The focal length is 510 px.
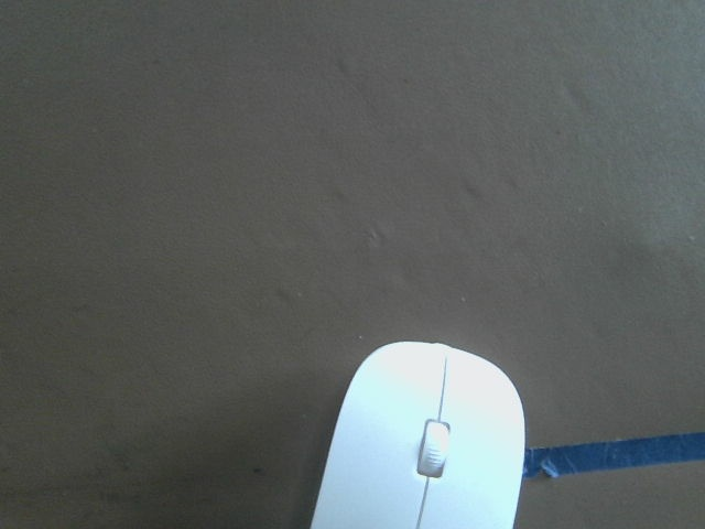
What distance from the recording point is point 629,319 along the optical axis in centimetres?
16.7

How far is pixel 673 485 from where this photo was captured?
0.564ft

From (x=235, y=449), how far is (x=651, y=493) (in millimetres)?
140

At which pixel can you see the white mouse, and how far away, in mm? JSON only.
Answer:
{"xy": [424, 452], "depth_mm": 137}

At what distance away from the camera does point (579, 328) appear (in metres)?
0.166

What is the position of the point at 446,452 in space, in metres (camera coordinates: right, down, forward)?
(0.025, 0.050, 0.138)

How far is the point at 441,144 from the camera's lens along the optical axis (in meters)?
0.160

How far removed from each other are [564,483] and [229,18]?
0.599 ft

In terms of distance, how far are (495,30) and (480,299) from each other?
0.274ft

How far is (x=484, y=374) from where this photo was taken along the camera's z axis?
14.6cm

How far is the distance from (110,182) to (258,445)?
95mm

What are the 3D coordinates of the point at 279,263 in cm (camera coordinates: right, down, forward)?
(-2.3, -0.1, 16.1)

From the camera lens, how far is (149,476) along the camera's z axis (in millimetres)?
165

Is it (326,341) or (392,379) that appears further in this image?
(326,341)

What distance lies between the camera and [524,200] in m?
0.163

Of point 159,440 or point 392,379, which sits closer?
point 392,379

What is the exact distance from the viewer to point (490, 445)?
0.459 feet
